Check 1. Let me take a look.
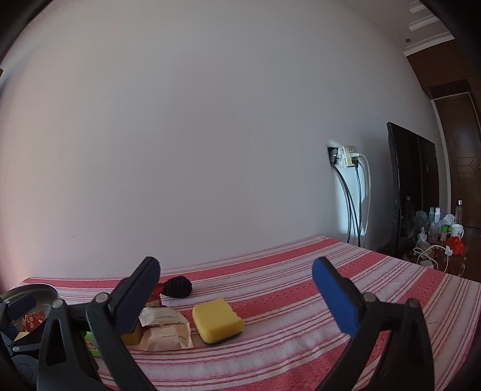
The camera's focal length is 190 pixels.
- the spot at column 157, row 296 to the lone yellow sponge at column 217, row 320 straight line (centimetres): 11
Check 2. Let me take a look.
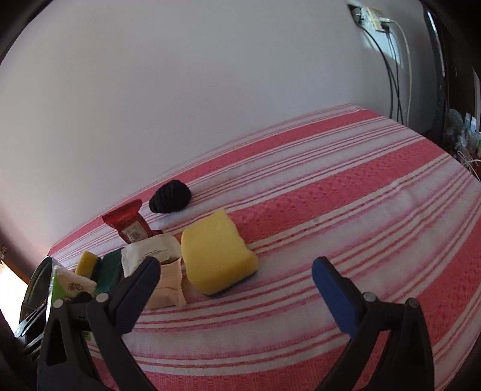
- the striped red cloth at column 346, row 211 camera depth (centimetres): 16
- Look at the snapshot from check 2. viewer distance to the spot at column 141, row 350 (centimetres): 12
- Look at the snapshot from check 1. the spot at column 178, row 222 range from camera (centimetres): 47
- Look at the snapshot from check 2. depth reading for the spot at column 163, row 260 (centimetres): 18
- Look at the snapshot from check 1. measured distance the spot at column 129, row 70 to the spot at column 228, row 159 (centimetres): 44
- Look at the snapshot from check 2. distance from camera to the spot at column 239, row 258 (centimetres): 14
